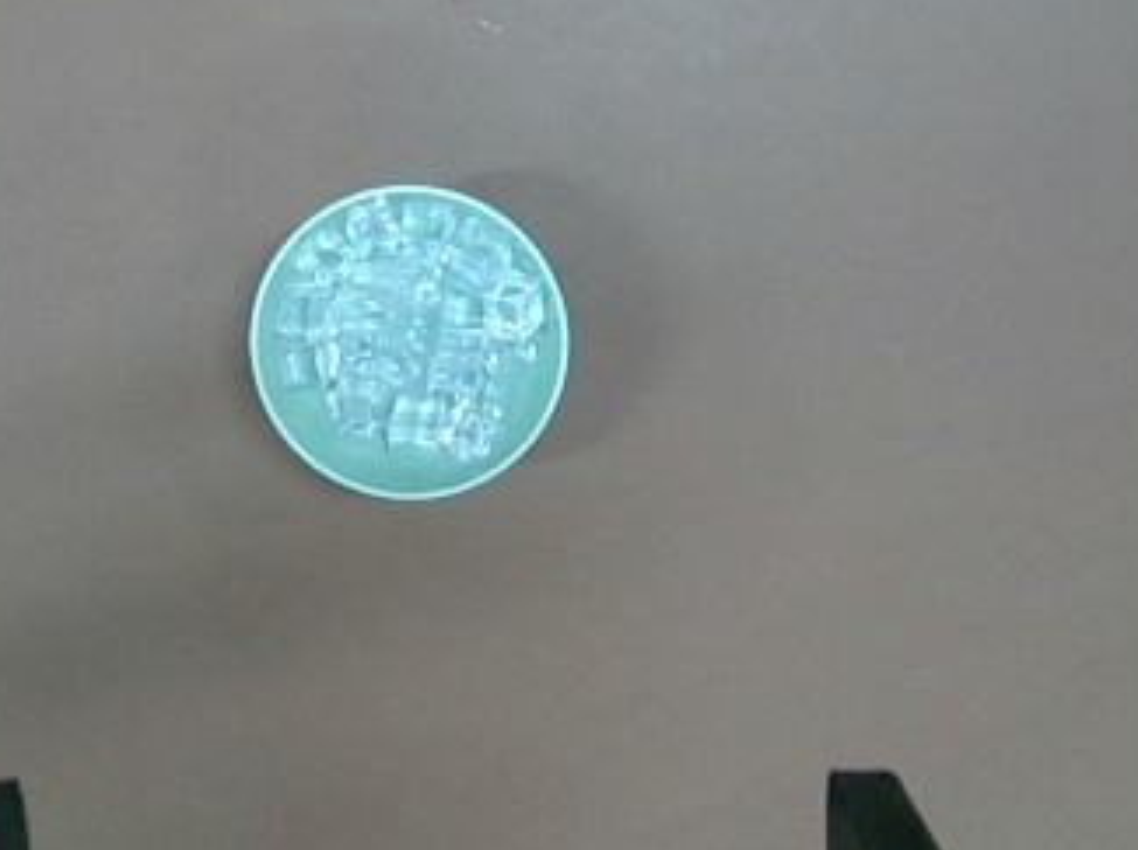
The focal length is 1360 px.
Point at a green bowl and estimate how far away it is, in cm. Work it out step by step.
Location: (390, 473)
Edge pixels: (250, 342), (569, 342)
Span in pixels = 569 - 250 = 319 px
True span ≈ 13.5 cm
Depth = focal length × true span / span in pixels = 1360 × 13.5 / 319 = 57.6 cm
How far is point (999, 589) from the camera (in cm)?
63.9
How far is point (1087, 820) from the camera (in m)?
0.655
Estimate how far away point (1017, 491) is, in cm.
63.3
